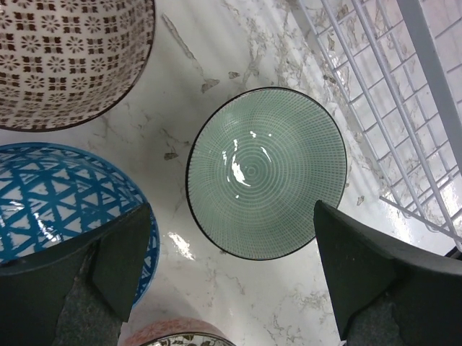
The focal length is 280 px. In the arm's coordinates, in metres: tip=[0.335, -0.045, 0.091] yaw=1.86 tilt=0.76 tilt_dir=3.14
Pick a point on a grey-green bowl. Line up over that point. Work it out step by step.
Grey-green bowl: at (268, 155)
Going straight down, the gripper lands at: (210, 186)
Error right in the image ≈ 0.048 m
Error up in the image ≈ 0.021 m
Image right, in the arm's axes = (cos(yaw), sin(yaw)) = (cos(1.86), sin(1.86)) = (-0.285, 0.958)
Image up, in the arm's axes = (-sin(yaw), cos(yaw)) = (-0.958, -0.285)
Move = error right × image right + error up × image up = 0.048 × (-0.285, 0.958) + 0.021 × (-0.958, -0.285) = (-0.034, 0.040) m
Target = tip + move = (0.335, -0.045) + (-0.034, 0.040) = (0.301, -0.005) m
Length of the move = √((-0.034)² + 0.040²) = 0.052 m
Lined up before the move (within 0.02 m)? 0.052 ≥ 0.02, so no
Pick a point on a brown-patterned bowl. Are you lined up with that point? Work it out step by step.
Brown-patterned bowl: at (74, 55)
Going straight down, the gripper lands at: (210, 186)
Error right in the image ≈ -0.085 m
Error up in the image ≈ 0.088 m
Image right, in the arm's axes = (cos(yaw), sin(yaw)) = (cos(1.86), sin(1.86)) = (-0.285, 0.958)
Image up, in the arm's axes = (-sin(yaw), cos(yaw)) = (-0.958, -0.285)
Move = error right × image right + error up × image up = -0.085 × (-0.285, 0.958) + 0.088 × (-0.958, -0.285) = (-0.060, -0.107) m
Target = tip + move = (0.335, -0.045) + (-0.060, -0.107) = (0.275, -0.152) m
Length of the move = √((-0.060)² + (-0.107)²) = 0.123 m
Lined up (within 0.02 m)? 0.123 ≥ 0.02, so no
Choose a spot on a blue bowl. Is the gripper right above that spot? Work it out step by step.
Blue bowl: at (61, 191)
Going straight down, the gripper lands at: (210, 186)
Error right in the image ≈ -0.101 m
Error up in the image ≈ 0.002 m
Image right, in the arm's axes = (cos(yaw), sin(yaw)) = (cos(1.86), sin(1.86)) = (-0.285, 0.958)
Image up, in the arm's axes = (-sin(yaw), cos(yaw)) = (-0.958, -0.285)
Move = error right × image right + error up × image up = -0.101 × (-0.285, 0.958) + 0.002 × (-0.958, -0.285) = (0.027, -0.097) m
Target = tip + move = (0.335, -0.045) + (0.027, -0.097) = (0.362, -0.142) m
Length of the move = √(0.027² + (-0.097)²) = 0.101 m
Lined up (within 0.02 m)? 0.101 ≥ 0.02, so no
